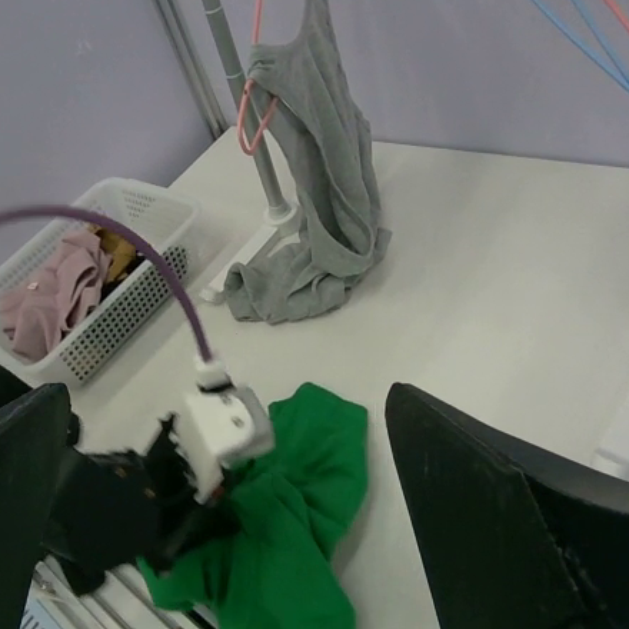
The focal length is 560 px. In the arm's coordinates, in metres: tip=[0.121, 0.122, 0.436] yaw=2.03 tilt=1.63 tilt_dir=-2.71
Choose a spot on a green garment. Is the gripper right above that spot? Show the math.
Green garment: pixel (266, 581)
Spot straight below the gripper: below the picture
Gap right in the picture ≈ -0.101 m
Gap up in the picture ≈ 0.081 m
Picture right, in the arm's axes = (cos(yaw), sin(yaw)) = (cos(2.03), sin(2.03)) = (-0.443, 0.896)
Picture up, in the arm's axes = (-sin(yaw), cos(yaw)) = (-0.896, -0.443)
Move = gap right · picture right + gap up · picture up = -0.101 · (-0.443, 0.896) + 0.081 · (-0.896, -0.443) = (-0.028, -0.126) m
Goal = tip + move = (0.121, 0.122) + (-0.028, -0.126) = (0.093, -0.004) m
Length of the move = √((-0.028)² + (-0.126)²) = 0.129 m
Lined up (within 0.02 m)? 0.129 ≥ 0.02, so no
